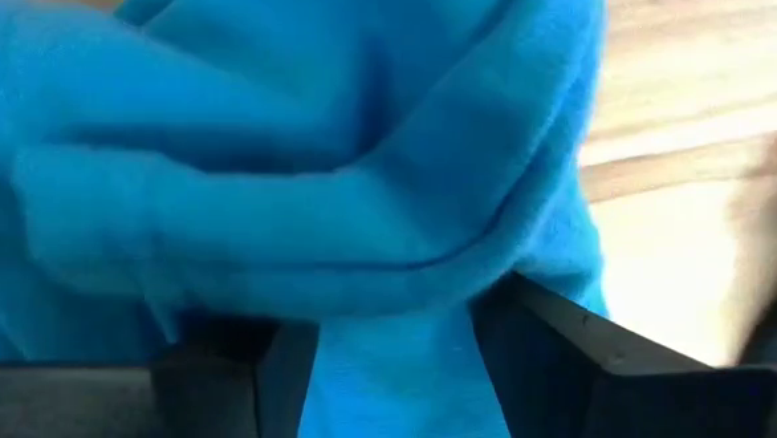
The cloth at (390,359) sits 2 centimeters from the gripper's fingertips.
